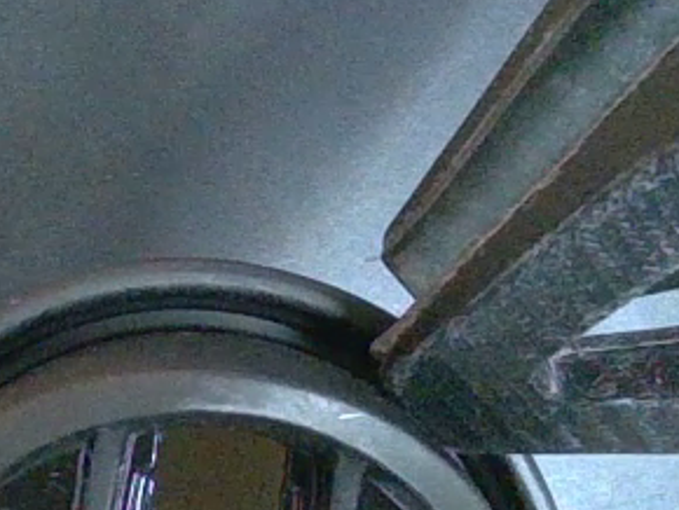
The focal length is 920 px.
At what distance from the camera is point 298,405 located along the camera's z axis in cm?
8.4

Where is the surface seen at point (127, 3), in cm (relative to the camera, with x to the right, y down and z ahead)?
(-4.9, -5.8, 21.0)

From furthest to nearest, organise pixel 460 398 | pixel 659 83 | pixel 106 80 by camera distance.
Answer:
pixel 106 80
pixel 460 398
pixel 659 83

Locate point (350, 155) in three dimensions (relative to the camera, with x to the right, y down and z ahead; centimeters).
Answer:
(0.2, -2.3, 21.9)

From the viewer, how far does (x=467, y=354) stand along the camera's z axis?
8.8 centimetres

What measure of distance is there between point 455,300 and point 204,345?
0.079 ft

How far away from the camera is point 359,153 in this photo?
21.9cm

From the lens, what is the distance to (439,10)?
0.226 metres

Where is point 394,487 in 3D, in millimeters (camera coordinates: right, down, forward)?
(5, 22, 87)

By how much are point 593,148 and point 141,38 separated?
0.154 metres

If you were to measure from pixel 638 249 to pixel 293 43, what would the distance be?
0.154 metres

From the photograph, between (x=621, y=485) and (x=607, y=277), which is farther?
(x=621, y=485)

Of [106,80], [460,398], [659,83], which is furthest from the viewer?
[106,80]

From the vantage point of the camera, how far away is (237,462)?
9.2 cm

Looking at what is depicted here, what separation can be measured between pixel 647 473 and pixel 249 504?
6.30 inches

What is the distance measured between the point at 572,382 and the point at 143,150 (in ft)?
0.457

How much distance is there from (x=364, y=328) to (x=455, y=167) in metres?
0.021

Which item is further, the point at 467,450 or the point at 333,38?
the point at 333,38

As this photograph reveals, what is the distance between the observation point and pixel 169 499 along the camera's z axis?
0.301 feet

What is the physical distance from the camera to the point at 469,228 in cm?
11.1

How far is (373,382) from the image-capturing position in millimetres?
97

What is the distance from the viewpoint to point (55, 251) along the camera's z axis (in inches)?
7.94

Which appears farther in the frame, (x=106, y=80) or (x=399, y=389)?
(x=106, y=80)
